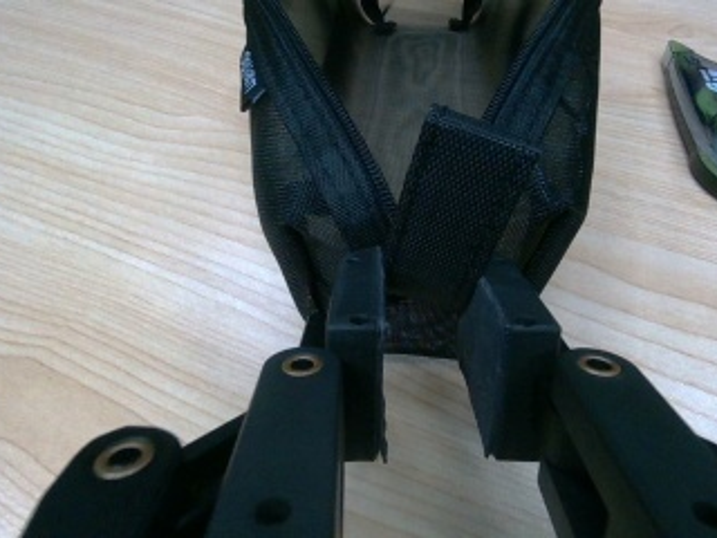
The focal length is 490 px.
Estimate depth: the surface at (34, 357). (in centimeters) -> 15
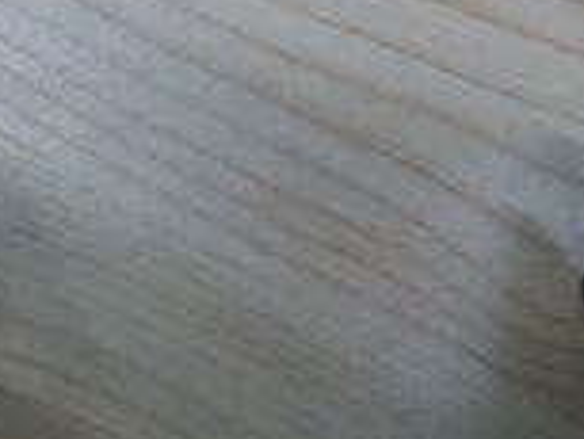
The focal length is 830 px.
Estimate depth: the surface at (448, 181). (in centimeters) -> 12
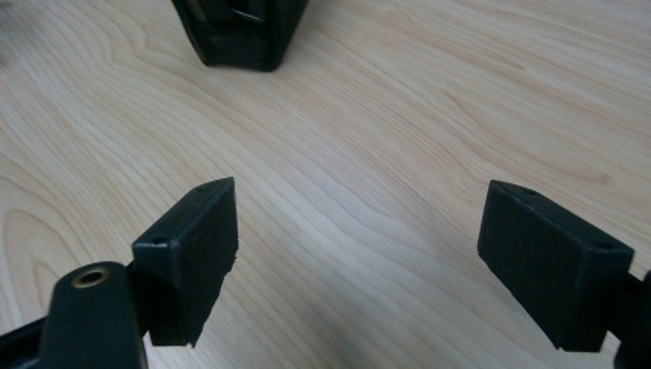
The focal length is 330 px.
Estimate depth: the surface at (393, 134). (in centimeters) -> 19
